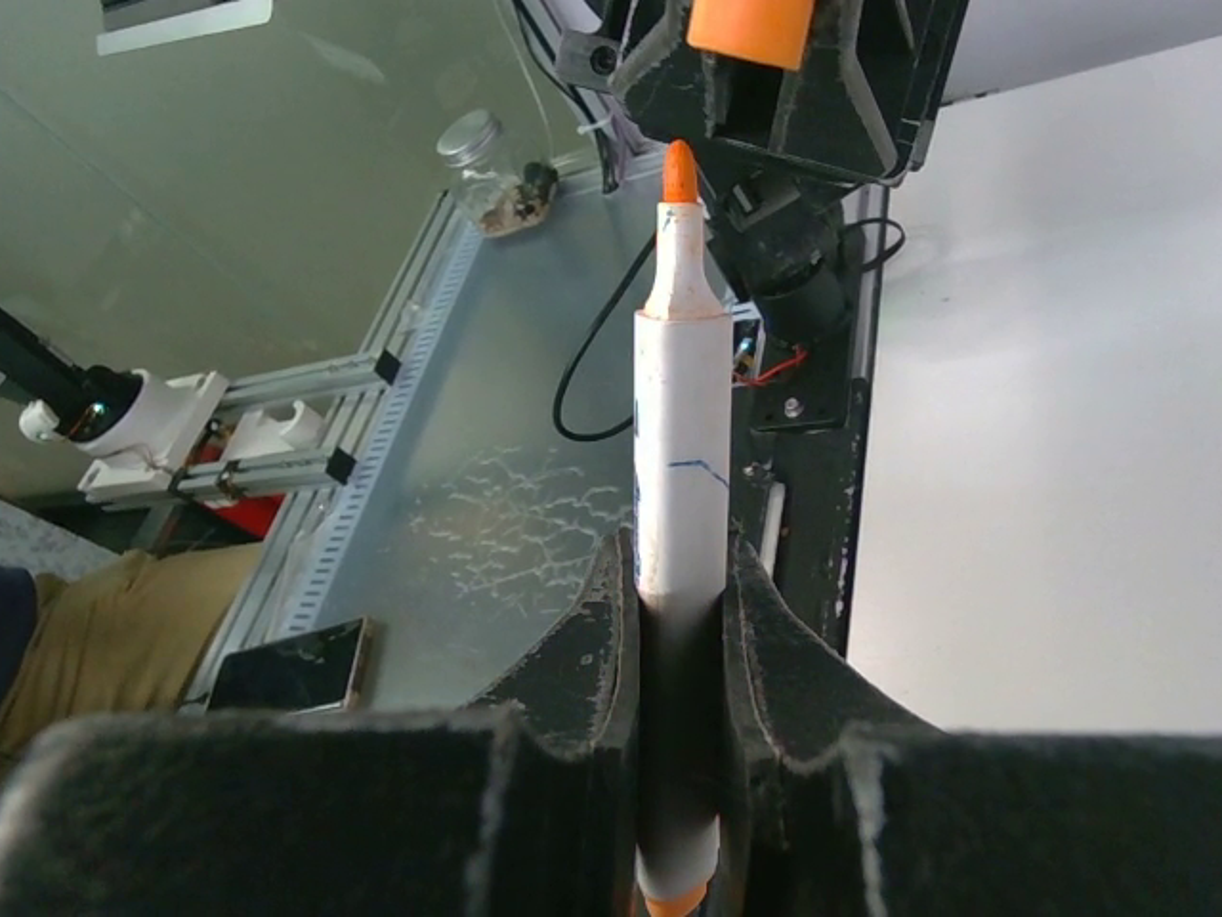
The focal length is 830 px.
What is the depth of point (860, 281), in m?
0.64
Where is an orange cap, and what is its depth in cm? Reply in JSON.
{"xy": [680, 182], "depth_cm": 10.0}
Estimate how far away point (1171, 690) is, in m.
0.40
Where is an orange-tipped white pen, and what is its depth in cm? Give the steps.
Position in the image: (680, 323)
Endpoints: (638, 529), (726, 529)
Size in the image = 726 - 638 = 88 px
True size: about 1.1 cm
Distance from the camera = focal length * true size / size in the image = 830 * 1.1 / 88 = 10.4 cm
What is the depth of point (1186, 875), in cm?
3.1
